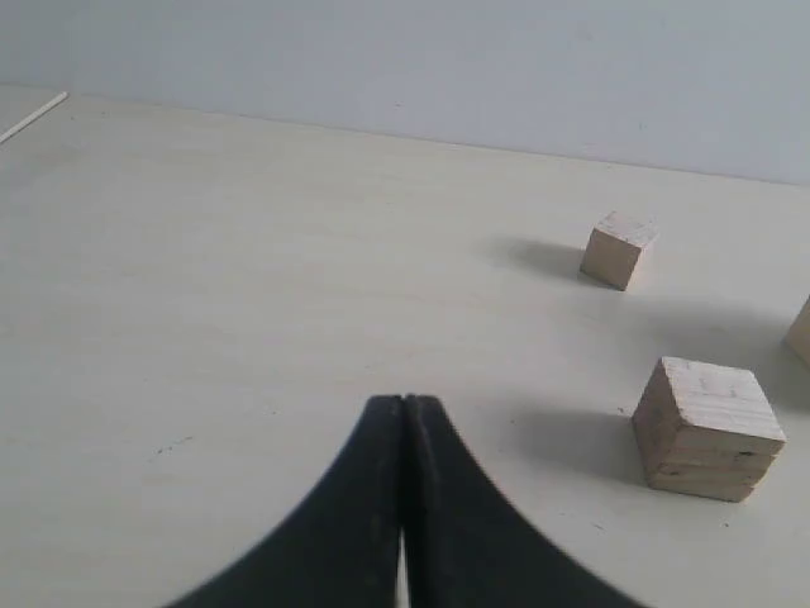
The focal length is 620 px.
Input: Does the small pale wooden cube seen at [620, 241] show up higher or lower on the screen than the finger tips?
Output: In the photo, the small pale wooden cube seen at [620, 241] appears higher than the finger tips.
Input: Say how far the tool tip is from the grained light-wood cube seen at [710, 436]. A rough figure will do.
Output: It's 240 mm.
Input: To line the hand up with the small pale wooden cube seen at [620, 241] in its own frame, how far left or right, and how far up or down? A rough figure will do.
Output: It's 159 mm right and 66 mm down in the gripper's frame.
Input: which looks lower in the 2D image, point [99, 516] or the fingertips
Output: In the 2D image, point [99, 516] appears lower than the fingertips.
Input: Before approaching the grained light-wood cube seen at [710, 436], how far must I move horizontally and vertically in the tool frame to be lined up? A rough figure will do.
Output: It's 147 mm right and 107 mm down.
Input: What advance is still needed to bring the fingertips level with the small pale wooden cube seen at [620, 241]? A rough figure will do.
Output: I'd say 339 mm.
